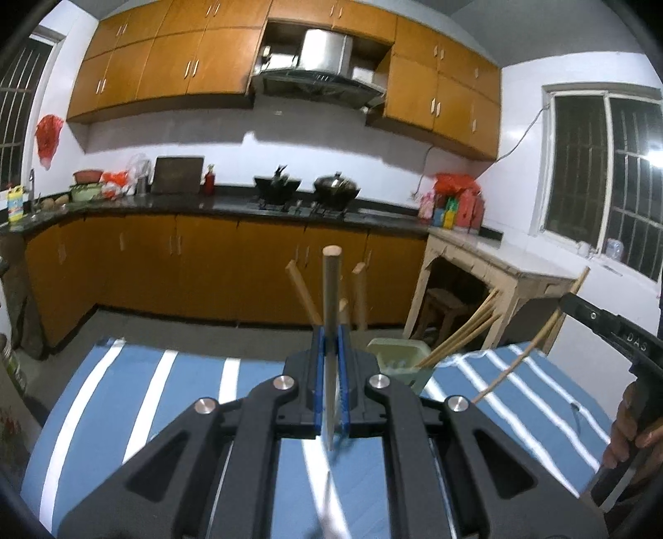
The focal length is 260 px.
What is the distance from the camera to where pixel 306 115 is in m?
1.69

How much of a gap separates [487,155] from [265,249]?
76.40 inches

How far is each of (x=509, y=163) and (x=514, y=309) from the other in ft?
4.78

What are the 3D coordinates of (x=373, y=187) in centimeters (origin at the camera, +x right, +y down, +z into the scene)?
(35.4, -68.3, 199.5)

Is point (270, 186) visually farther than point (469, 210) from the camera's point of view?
No

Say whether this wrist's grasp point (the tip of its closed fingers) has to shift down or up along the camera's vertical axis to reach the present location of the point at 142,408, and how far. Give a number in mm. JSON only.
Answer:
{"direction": "down", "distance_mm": 187}

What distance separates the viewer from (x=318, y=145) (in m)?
1.79

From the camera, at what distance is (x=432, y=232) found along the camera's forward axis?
150.5 centimetres

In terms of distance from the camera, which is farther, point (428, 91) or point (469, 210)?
point (469, 210)

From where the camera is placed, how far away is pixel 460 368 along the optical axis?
1.730 feet

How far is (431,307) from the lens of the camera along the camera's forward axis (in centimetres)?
150.3

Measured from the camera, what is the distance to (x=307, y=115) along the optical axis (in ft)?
5.54

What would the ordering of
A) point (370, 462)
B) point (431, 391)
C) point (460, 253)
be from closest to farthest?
point (370, 462)
point (431, 391)
point (460, 253)

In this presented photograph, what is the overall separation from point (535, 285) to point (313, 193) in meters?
1.62

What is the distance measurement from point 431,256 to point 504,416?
4.033 feet

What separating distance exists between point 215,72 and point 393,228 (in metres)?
1.55

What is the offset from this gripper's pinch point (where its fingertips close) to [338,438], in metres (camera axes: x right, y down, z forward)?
(0.012, 0.224, 0.200)

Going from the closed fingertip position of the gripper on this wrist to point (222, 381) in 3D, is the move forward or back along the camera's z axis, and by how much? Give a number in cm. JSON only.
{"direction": "forward", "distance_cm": 26.3}

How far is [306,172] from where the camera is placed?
1.85 metres

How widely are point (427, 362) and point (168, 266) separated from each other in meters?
1.52

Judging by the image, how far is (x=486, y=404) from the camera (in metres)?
0.41

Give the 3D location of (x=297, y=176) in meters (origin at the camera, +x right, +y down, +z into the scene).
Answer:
(-0.254, -0.719, 1.845)

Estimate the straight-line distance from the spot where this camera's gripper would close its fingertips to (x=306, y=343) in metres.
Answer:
1.50

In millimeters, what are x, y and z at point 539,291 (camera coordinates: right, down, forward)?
(995, 101, 907)

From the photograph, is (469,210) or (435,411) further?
(469,210)

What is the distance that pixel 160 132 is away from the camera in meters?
1.47

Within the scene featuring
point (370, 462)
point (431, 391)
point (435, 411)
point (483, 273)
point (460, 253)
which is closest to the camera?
point (435, 411)
